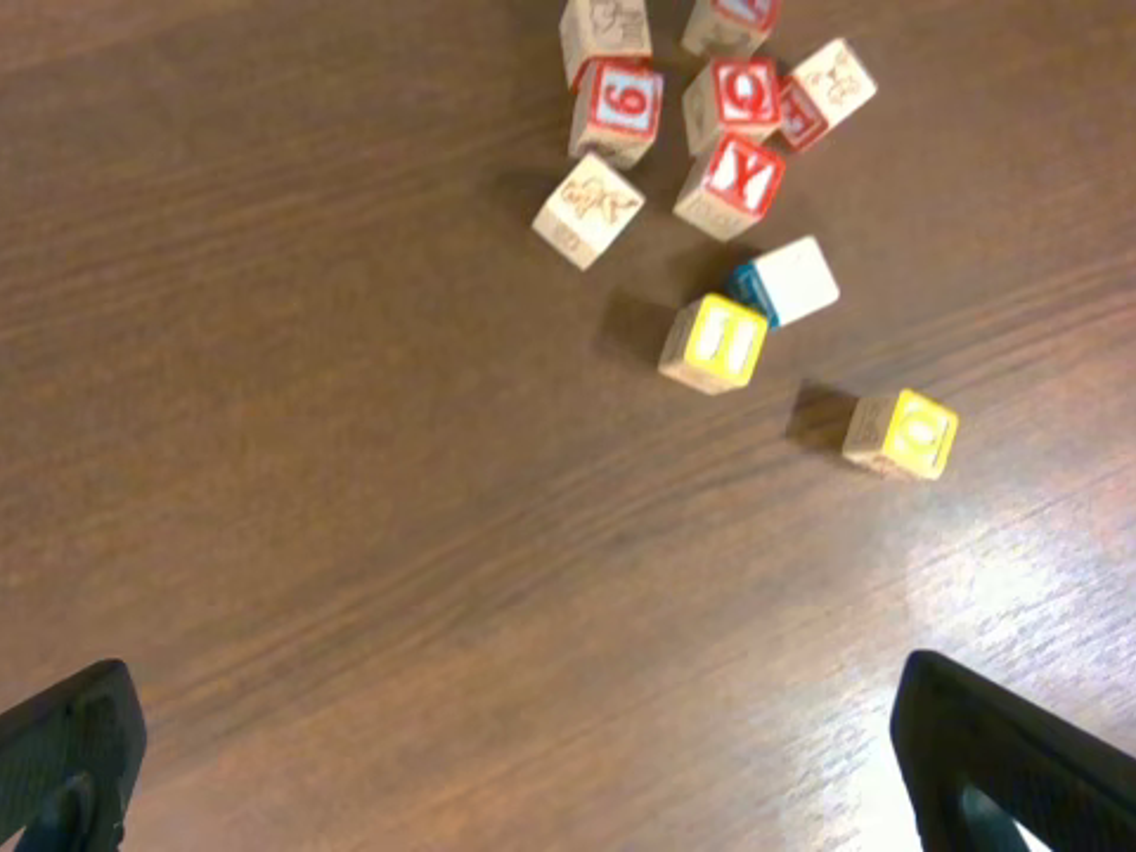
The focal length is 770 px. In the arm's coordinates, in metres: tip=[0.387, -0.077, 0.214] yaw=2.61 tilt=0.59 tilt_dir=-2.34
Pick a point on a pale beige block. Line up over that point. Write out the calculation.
Pale beige block: pixel (618, 36)
Spot straight below the gripper: (432, 573)
Gap right in the image ≈ 0.072 m
Gap up in the image ≈ 0.223 m
Image right, in the arm's axes = (cos(yaw), sin(yaw)) = (cos(2.61), sin(2.61)) = (-0.862, 0.507)
Image up, in the arm's axes = (-sin(yaw), cos(yaw)) = (-0.507, -0.862)
Move = gap right × image right + gap up × image up = 0.072 × (-0.862, 0.507) + 0.223 × (-0.507, -0.862) = (-0.175, -0.156) m
Target = tip + move = (0.387, -0.077) + (-0.175, -0.156) = (0.212, -0.233) m
Length of the move = √((-0.175)² + (-0.156)²) = 0.234 m
Lined up before the move (within 0.02 m)? 0.234 ≥ 0.02, so no
